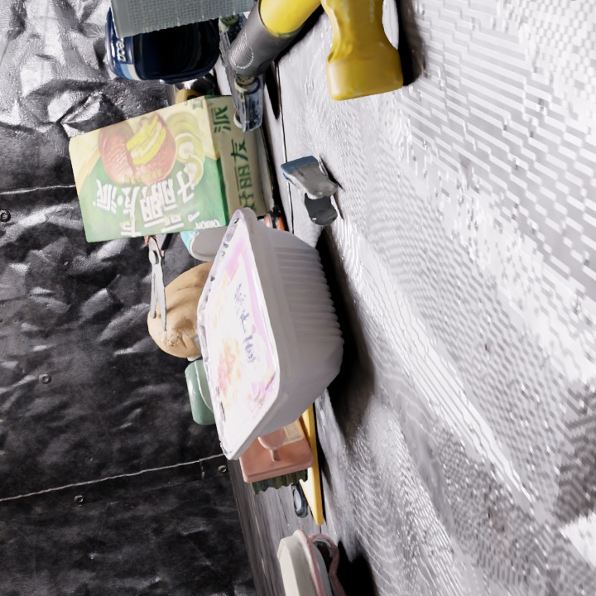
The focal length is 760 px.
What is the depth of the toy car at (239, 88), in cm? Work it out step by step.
Edges: (231, 15), (254, 129)
Physical span: about 9.2 cm
Span in pixels = sqrt((254 - 231)^2 + (129 - 15)^2) = 116 px
Depth = focal length * physical span / span in pixels = 760 * 9.2 / 116 = 60.3 cm
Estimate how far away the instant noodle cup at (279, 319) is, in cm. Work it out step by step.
Edges: (243, 208), (285, 425)
Physical span: about 16.2 cm
Span in pixels = sqrt((285 - 243)^2 + (425 - 208)^2) = 221 px
Depth = focal length * physical span / span in pixels = 760 * 16.2 / 221 = 55.7 cm
